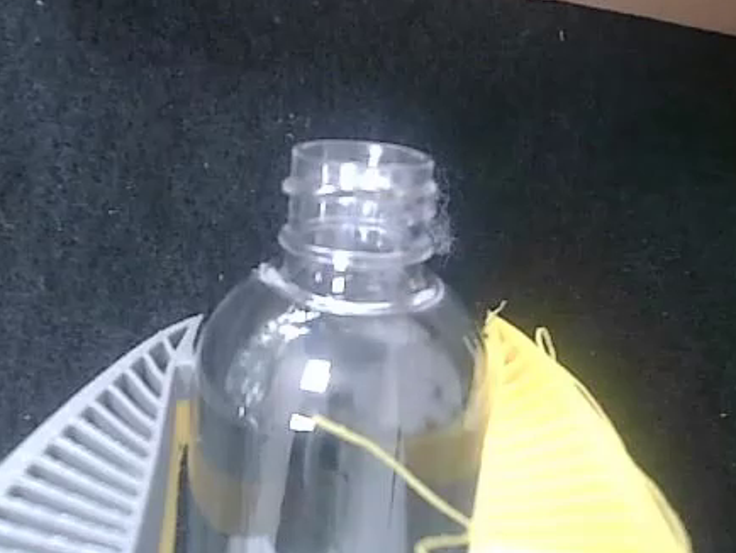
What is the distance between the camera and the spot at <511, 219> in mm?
155
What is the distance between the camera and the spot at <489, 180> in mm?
155
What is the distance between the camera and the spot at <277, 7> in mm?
154
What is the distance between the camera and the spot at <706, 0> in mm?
140
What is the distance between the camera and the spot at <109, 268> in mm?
152
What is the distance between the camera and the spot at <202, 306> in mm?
153
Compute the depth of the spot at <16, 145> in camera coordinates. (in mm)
152
